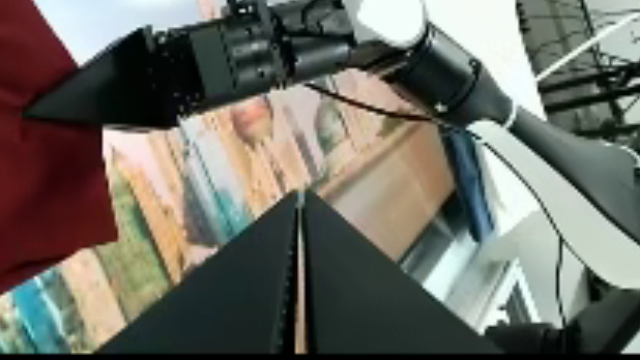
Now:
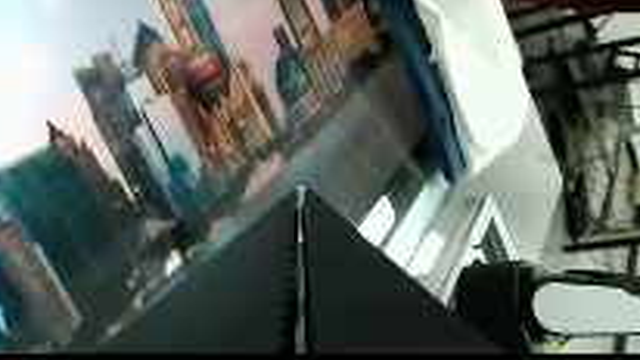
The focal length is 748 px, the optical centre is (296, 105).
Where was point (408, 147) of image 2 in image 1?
[436, 204]
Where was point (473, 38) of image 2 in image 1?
hidden
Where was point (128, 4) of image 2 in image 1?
hidden
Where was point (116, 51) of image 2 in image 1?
hidden
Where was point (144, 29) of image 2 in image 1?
hidden
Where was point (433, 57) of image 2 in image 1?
hidden
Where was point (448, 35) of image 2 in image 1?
hidden
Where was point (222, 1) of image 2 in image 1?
hidden
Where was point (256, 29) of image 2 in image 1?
hidden
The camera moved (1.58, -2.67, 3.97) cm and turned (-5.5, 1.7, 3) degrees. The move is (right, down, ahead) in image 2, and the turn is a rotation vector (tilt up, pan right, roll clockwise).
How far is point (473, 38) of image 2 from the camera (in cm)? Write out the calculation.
In image 1: hidden, so can't triangulate
Estimated depth ~ 88.8 cm
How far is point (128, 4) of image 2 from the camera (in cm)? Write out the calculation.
In image 1: hidden, so can't triangulate
Estimated depth ~ 58.5 cm
